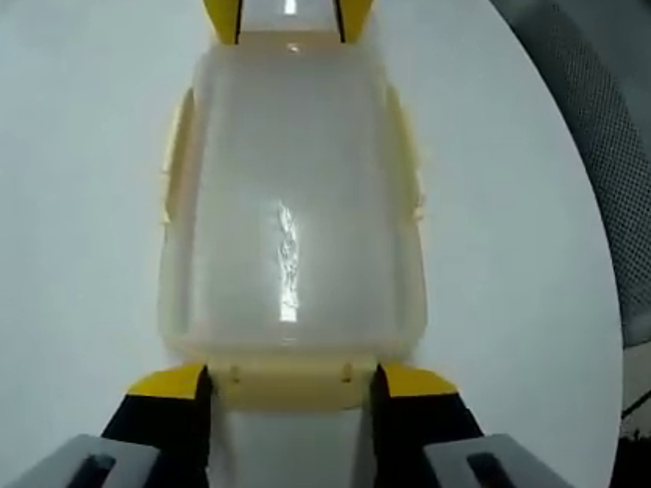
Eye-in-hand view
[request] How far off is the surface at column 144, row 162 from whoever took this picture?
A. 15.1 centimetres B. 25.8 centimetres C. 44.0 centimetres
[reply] A
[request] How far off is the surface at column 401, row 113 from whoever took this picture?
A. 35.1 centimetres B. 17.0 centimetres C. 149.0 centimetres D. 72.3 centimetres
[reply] B
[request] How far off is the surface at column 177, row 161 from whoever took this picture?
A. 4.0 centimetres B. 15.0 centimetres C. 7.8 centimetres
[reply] B
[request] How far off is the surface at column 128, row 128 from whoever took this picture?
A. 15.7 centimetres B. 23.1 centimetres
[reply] A
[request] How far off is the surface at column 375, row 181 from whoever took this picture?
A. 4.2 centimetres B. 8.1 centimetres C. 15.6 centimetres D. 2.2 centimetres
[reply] C
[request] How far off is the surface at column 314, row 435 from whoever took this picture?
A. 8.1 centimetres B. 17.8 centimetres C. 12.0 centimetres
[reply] C
